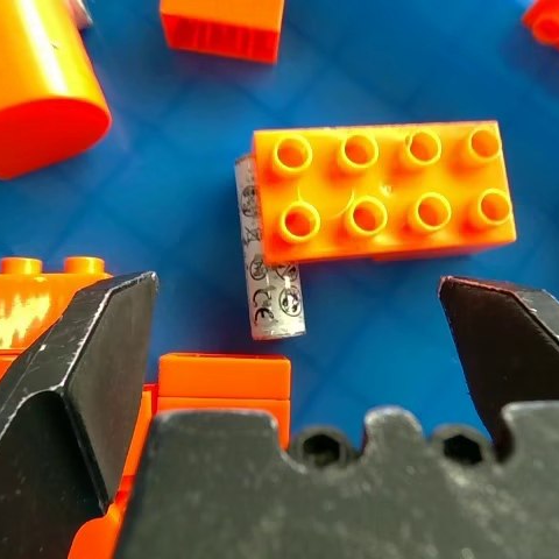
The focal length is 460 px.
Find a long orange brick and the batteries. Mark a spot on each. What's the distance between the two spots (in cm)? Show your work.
Long orange brick: at (382, 193), depth ≈ 10.0 cm
Batteries: at (270, 280), depth ≈ 10.4 cm
Difference in the image plane ≈ 3.1 cm
Depth difference = 10.4 - 10.0 = 0.4 cm
Straight-line distance = √(difference in the image plane² + depth difference²) = √(3.1² + 0.4²) = 3.1 cm
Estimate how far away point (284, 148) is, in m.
0.099
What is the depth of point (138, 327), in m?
0.089
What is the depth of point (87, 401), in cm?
6.5
